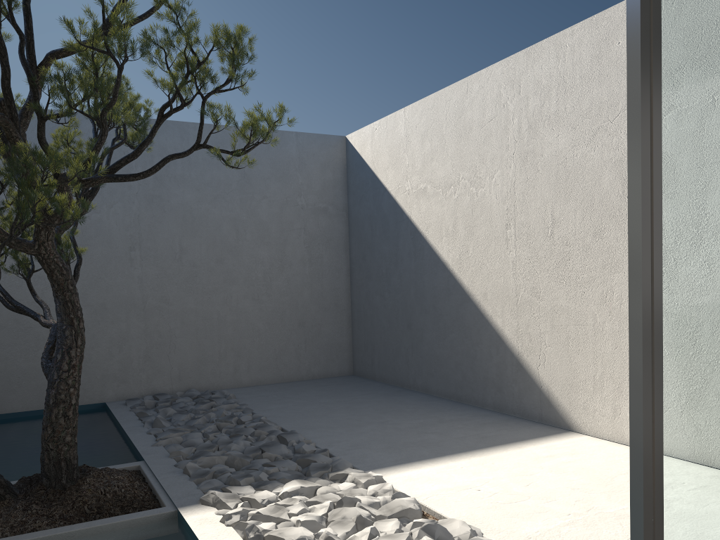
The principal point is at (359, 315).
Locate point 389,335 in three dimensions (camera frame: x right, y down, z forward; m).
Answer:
(0.31, 0.22, 6.48)

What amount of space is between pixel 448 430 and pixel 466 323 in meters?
1.19

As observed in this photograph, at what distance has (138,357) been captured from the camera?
6139mm

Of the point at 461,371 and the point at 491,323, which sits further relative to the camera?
the point at 461,371

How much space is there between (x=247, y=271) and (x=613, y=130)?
3.96 meters

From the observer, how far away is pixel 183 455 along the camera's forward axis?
3998 millimetres

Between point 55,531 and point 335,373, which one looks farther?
point 335,373

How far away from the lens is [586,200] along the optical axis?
163 inches

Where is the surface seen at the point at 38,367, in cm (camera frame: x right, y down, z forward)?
(-296, 48, 573)

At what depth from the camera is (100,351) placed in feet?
19.6

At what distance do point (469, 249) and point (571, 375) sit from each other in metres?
1.45

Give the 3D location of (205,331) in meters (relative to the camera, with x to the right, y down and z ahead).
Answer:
(-1.60, 0.17, 6.44)

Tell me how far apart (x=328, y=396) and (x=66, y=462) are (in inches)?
121

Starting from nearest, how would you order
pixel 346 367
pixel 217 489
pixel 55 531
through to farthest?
pixel 55 531, pixel 217 489, pixel 346 367

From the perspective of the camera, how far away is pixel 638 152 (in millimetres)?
821

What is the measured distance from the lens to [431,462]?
3.72 metres

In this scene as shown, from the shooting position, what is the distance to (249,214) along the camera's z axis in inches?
261

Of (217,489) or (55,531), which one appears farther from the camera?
(217,489)

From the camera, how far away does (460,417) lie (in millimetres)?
4892

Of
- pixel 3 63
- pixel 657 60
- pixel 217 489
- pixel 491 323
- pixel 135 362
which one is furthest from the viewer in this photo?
pixel 135 362

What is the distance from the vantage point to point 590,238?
13.5 ft

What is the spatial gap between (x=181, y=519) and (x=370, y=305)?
407cm

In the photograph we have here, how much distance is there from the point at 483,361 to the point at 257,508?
2639 mm
